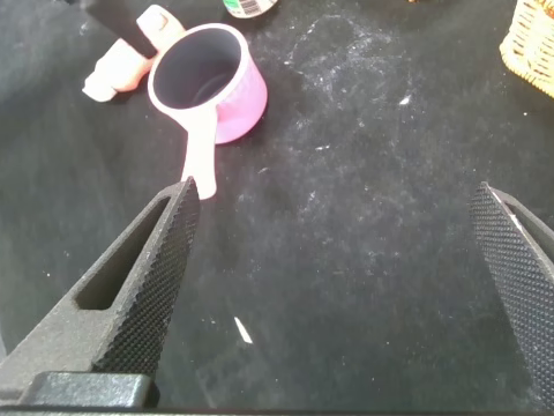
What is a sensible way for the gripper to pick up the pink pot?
Grip it by its handle.
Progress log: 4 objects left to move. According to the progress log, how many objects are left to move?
4 objects
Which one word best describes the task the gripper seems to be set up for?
Grasping
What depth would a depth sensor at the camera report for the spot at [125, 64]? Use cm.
38.8
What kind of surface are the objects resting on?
They are resting on a dark surface with pale smudges and specks.
